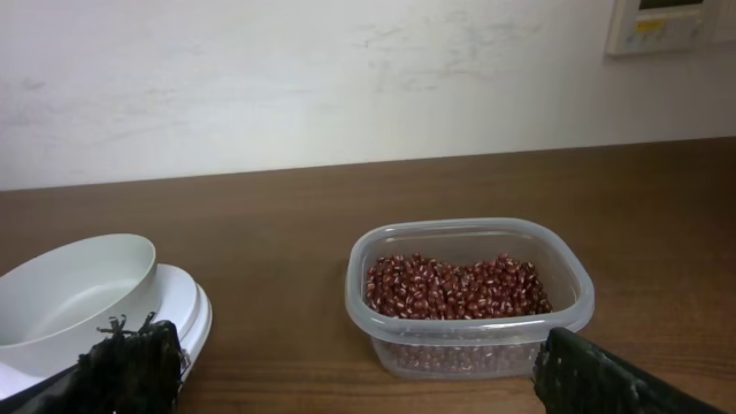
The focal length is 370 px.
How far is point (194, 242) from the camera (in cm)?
46.3
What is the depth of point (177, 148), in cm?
62.5
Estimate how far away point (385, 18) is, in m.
0.52
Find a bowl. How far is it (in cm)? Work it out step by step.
Position in the image: (476, 349)
Endpoints: (345, 299), (593, 299)
Span in pixels = 593 − 345 = 248 px
True span ≈ 15.5 cm
Distance from the camera = focal length × true span ÷ span in pixels = 370 × 15.5 ÷ 248 = 23.1 cm
